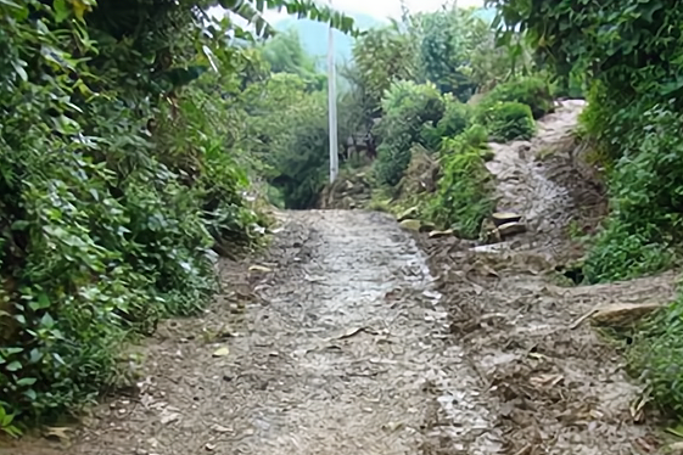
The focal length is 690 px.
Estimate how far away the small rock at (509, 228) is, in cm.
725.4
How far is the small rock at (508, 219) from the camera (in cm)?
756.2
